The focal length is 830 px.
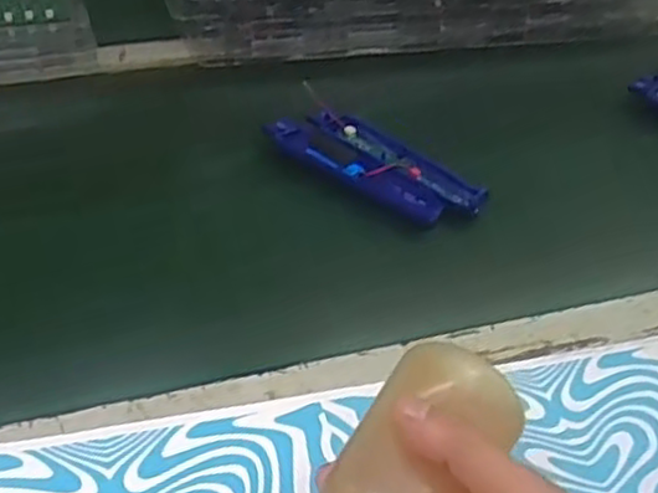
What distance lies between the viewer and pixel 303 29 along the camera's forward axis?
2.701 feet

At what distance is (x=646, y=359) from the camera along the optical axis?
0.540 m

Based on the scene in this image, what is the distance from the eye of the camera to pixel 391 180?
0.664 m

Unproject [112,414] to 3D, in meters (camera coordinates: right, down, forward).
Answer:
(-0.125, 0.097, 0.470)

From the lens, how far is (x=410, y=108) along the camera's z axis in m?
0.997

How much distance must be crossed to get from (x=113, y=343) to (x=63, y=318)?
39mm

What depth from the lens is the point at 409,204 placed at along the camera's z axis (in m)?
0.647

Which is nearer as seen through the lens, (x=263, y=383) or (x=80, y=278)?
(x=263, y=383)

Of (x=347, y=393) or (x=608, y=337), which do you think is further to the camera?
(x=608, y=337)

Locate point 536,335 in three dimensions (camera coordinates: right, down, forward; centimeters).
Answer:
(13.8, 6.0, 55.6)

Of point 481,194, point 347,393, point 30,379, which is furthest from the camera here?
point 481,194

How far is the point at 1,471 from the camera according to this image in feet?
1.411

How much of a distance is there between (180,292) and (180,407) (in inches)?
5.83

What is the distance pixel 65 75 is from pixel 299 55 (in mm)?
229

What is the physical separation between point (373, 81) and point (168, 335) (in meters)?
0.495

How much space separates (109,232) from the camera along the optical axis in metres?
0.612

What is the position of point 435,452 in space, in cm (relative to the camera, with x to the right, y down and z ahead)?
(4.4, 8.5, 34.4)

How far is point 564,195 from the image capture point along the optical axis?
0.981 m

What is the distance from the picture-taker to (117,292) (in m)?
0.600

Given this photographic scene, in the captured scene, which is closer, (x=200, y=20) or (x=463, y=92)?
(x=200, y=20)

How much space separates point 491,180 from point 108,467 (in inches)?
26.89

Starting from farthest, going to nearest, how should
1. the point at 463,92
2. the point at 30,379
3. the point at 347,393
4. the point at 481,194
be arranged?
the point at 463,92 > the point at 481,194 > the point at 30,379 > the point at 347,393

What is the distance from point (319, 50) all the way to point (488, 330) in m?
0.397
